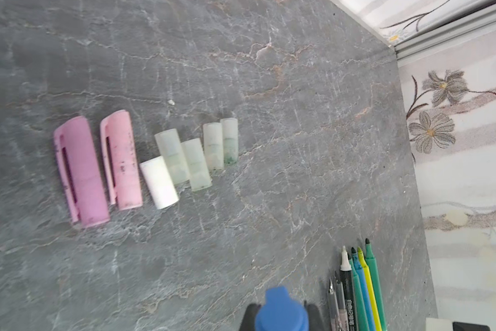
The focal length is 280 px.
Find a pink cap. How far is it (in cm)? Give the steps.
Pixel: (76, 158)
Edges: (68, 121), (92, 225)
Apparent span = sqrt((92 - 68)**2 + (225 - 121)**2) = 107 px
Real span ~ 5.5 cm
Depth = focal length * real span / apparent span = 280 * 5.5 / 107 = 14.4 cm
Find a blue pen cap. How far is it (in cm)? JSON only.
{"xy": [281, 319], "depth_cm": 6.2}
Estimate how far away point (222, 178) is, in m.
0.240
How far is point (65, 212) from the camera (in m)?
0.156
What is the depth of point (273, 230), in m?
0.276
